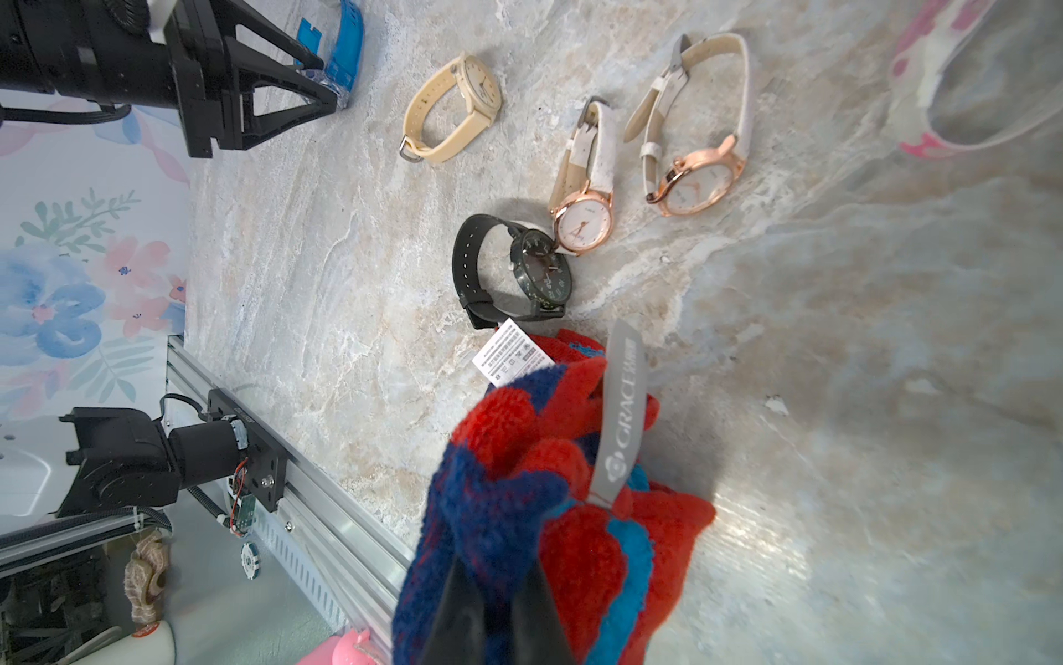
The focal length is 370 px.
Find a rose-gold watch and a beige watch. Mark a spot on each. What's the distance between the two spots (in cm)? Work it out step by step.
Rose-gold watch: pixel (703, 174), depth ≈ 15.3 cm
Beige watch: pixel (467, 72), depth ≈ 21.1 cm
Difference across the image ≈ 12.9 cm
Depth difference = 21.1 - 15.3 = 5.8 cm
Straight-line distance = √(difference across the image² + depth difference²) = √(12.9² + 5.8²) = 14.1 cm
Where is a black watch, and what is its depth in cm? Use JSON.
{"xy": [537, 264], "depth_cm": 18.8}
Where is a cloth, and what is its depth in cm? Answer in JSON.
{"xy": [507, 511], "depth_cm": 7.2}
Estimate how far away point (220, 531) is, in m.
0.50
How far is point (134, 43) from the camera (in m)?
0.22
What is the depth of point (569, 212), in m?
0.18
